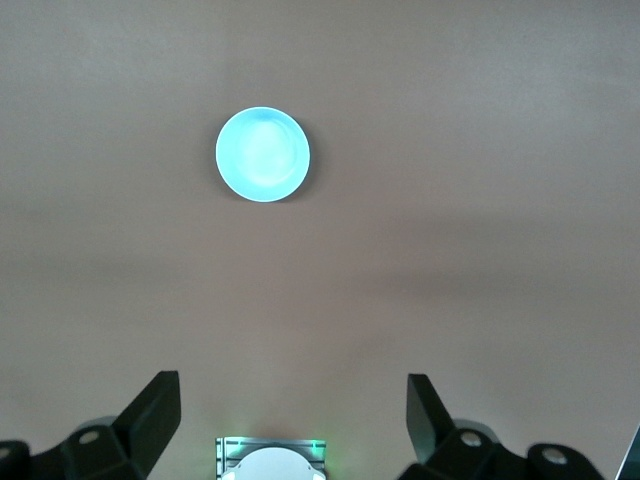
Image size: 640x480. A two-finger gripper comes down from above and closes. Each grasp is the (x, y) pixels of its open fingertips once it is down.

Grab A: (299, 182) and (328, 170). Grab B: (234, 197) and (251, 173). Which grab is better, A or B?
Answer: B

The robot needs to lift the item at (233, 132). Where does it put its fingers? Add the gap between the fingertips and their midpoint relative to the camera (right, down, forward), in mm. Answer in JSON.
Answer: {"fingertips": [[231, 110], [248, 132]], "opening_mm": 35, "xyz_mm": [-108, -158, 508]}

